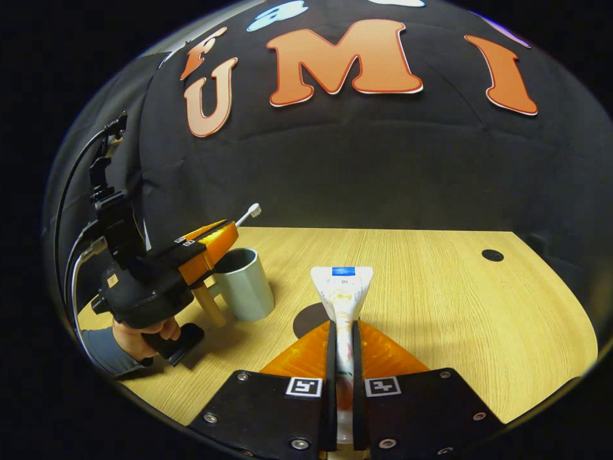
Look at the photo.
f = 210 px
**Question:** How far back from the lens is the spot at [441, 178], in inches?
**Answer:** It's 14 in away.

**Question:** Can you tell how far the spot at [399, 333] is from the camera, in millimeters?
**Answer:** 198 mm, roughly.

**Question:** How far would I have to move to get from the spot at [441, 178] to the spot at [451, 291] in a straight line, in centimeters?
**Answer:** Around 28 cm.

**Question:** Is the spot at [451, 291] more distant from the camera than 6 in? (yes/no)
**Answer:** yes

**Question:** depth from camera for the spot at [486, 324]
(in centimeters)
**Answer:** Roughly 16 cm from the viewpoint.

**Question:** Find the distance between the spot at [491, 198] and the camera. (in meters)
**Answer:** Roughly 0.32 m from the viewpoint.

